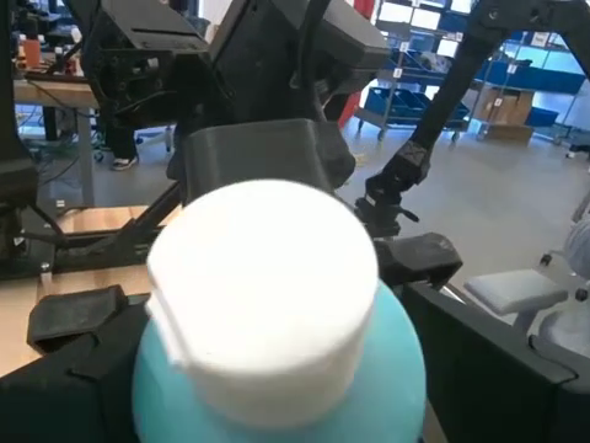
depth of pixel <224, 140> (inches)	5.4
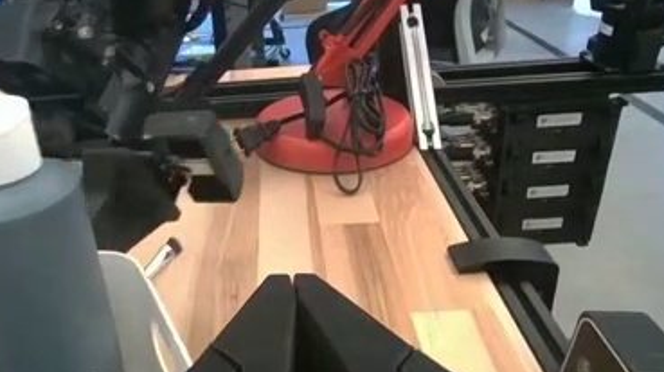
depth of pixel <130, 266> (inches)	9.2
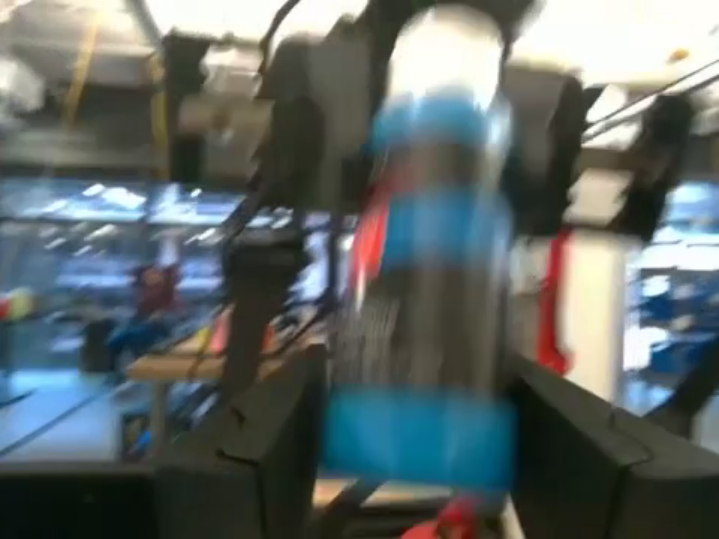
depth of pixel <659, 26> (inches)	121.5
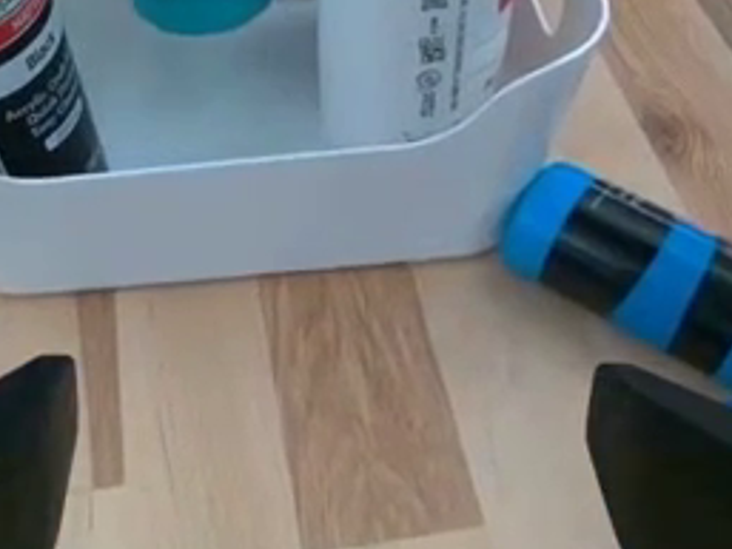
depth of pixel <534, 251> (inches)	10.3
